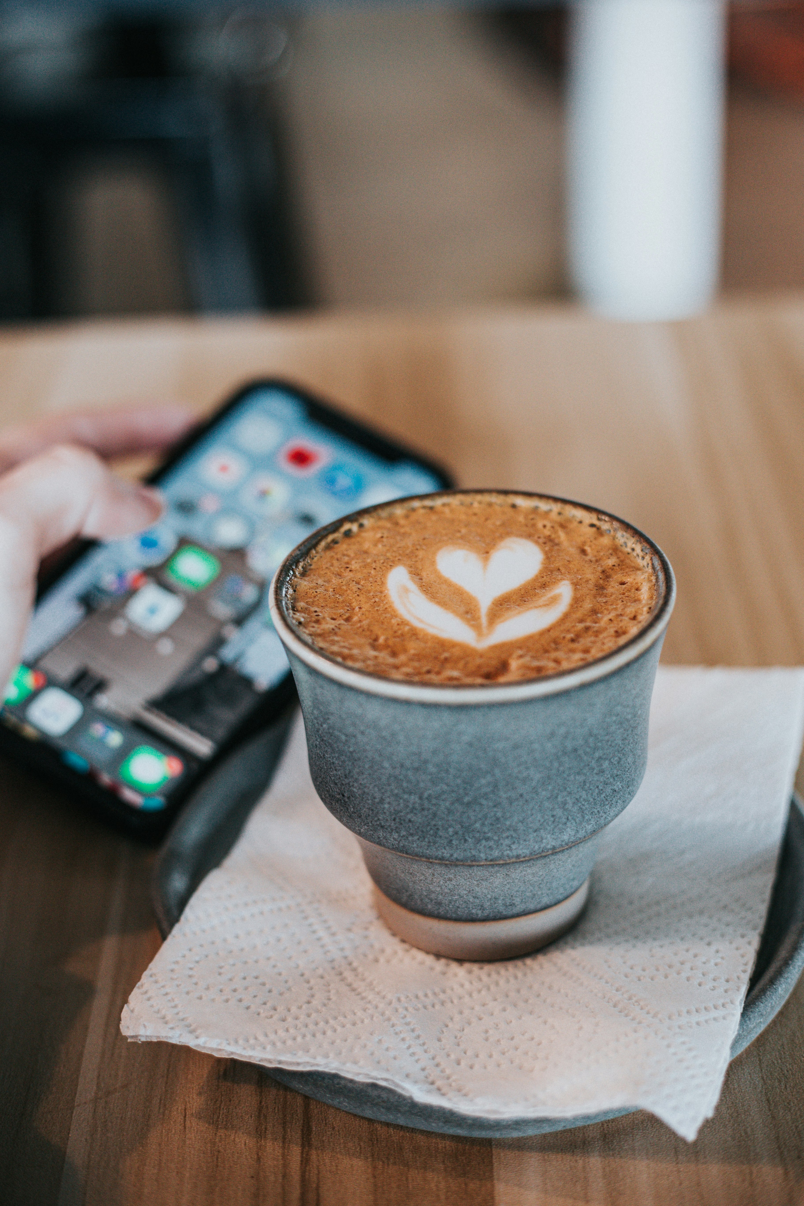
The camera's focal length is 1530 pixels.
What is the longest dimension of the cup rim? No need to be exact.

roughly 8 centimeters

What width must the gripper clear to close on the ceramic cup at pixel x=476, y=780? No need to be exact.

roughly 10 centimeters

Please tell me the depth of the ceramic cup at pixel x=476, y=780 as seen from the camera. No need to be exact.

roughly 32 centimeters

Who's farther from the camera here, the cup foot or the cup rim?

the cup foot

